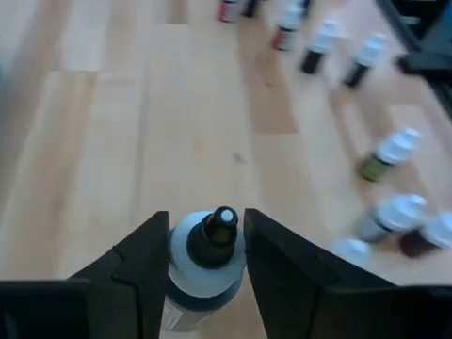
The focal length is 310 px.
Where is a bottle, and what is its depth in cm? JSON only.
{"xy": [396, 147], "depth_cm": 19.7}
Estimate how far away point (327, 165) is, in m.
0.22
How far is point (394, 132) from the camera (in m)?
0.23
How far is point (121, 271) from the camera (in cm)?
6.3
